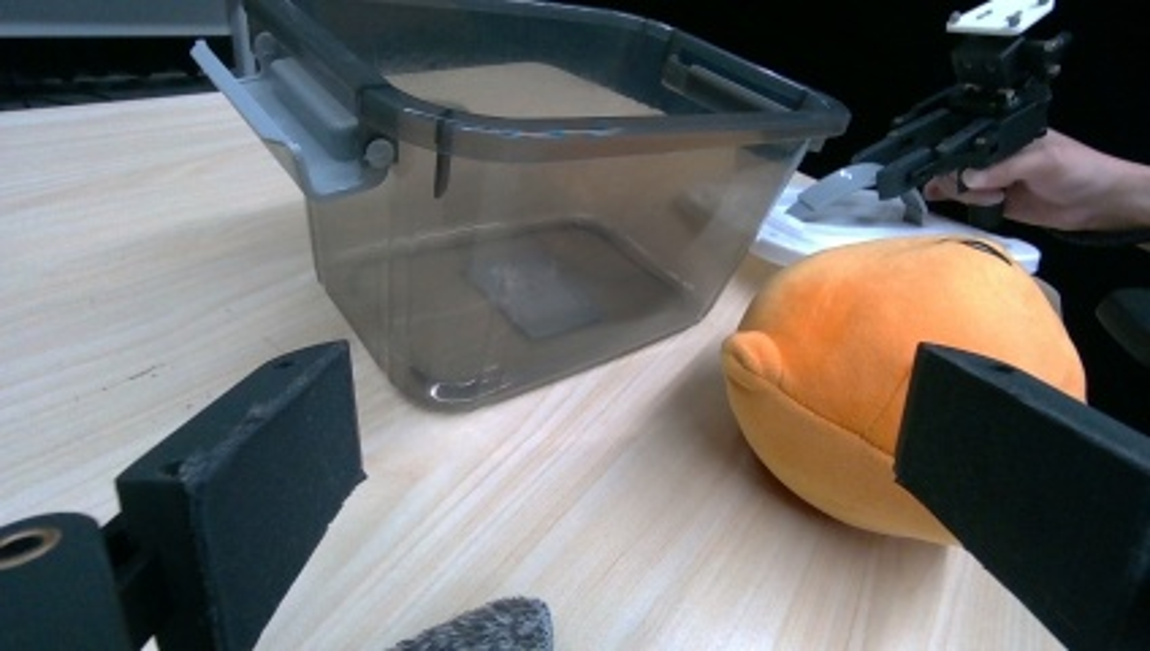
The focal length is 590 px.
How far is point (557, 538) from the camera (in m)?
0.210
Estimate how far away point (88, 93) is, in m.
1.590
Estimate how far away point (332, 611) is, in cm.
17.4
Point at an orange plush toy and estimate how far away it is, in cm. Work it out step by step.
Location: (871, 297)
Opposite edges: (793, 487), (1002, 252)
Span in pixels = sqrt((1002 - 793)**2 + (487 - 252)**2) = 314 px
Real span ~ 11.8 cm
Distance from the camera = focal length * real span / span in pixels = 590 * 11.8 / 314 = 22.2 cm
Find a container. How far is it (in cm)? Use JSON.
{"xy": [541, 155], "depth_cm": 16.5}
